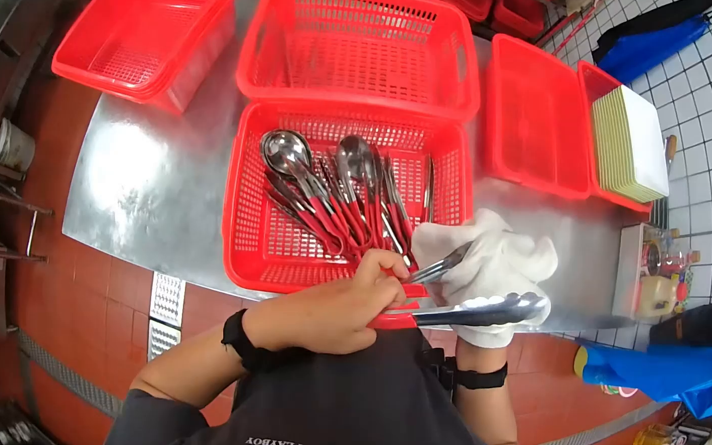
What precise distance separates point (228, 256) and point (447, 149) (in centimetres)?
46.3

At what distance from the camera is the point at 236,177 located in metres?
0.497

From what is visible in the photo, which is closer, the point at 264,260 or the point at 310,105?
the point at 310,105

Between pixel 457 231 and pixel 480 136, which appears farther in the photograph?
pixel 480 136

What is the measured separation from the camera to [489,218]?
333 mm

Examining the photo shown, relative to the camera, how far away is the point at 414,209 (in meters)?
0.651

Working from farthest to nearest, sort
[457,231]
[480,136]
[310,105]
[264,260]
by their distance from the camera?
1. [480,136]
2. [264,260]
3. [310,105]
4. [457,231]

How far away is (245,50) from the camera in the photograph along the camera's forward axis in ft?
1.575

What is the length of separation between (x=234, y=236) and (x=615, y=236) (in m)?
1.070

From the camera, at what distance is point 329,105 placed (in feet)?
1.785

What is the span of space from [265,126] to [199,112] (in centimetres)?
17.6

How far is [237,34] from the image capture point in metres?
0.619

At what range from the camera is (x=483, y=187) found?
0.714m

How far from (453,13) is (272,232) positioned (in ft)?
2.101

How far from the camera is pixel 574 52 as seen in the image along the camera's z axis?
127.2cm

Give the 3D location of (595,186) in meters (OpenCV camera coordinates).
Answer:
(0.604, -0.082, 0.610)

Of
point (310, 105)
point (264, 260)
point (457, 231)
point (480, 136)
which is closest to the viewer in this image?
point (457, 231)

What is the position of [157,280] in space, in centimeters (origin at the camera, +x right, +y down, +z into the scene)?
(-100.3, 30.5, 131.3)

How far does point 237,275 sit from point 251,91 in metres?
0.315

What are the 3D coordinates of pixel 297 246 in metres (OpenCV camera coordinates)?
(-0.118, 0.049, 0.619)

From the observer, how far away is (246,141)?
51.4 centimetres

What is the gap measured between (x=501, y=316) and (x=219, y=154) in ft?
2.025
